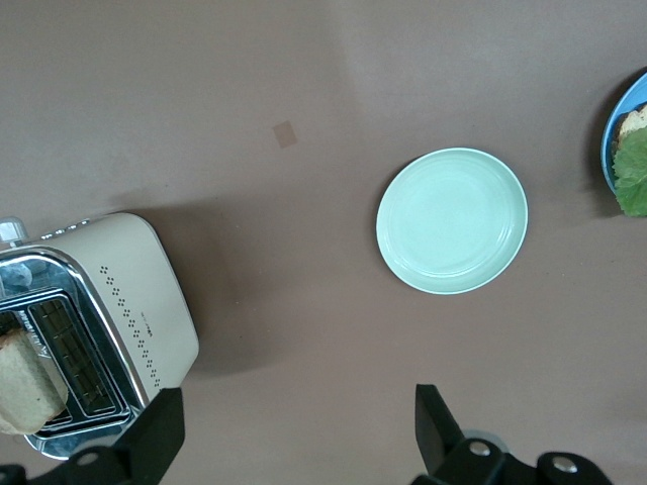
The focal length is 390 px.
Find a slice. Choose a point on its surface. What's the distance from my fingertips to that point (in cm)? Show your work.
Where the fingertips would meet: at (302, 394), depth ≈ 16.4 cm
Slice: at (32, 391), depth ≈ 40.5 cm
Forward = object depth - fingertip depth = 40.5 - 16.4 = 24.1 cm
Right of the fingertips ≈ -29.6 cm
Down from the fingertips ≈ 8.9 cm
Total distance = √(forward² + right² + down²) = √(24.1² + (-29.6)² + 8.9²) = 39.2 cm
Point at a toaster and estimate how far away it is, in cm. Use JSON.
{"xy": [93, 293], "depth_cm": 38.7}
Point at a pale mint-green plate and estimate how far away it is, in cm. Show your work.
Position in the image: (452, 214)
Edges: (377, 220), (527, 220)
Size in pixels = 527 - 377 = 150 px
True size ≈ 19.8 cm
Distance from the camera = focal length · true size / size in pixels = 390 · 19.8 / 150 = 51.5 cm
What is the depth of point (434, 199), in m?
0.52
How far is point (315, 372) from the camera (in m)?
0.61
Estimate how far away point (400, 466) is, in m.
0.67
